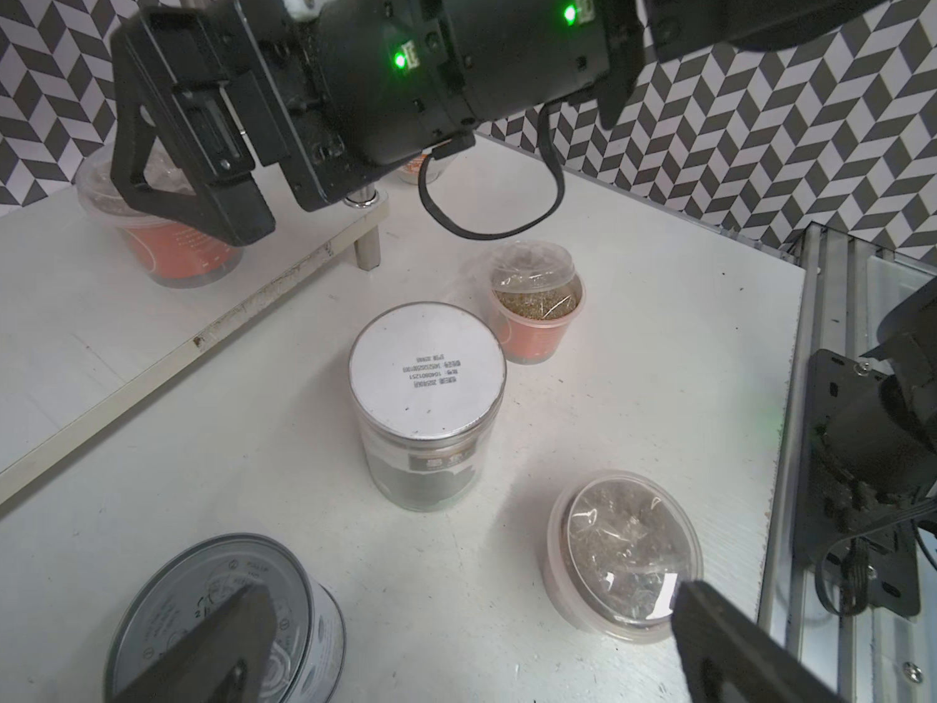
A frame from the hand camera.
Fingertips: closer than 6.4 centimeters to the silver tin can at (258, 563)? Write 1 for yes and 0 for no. 0
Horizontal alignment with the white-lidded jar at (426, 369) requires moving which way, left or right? left
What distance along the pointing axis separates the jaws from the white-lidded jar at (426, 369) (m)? Approx. 0.129 meters.
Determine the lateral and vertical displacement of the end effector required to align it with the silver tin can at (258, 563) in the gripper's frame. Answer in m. 0.082 meters left; 0.068 meters down.
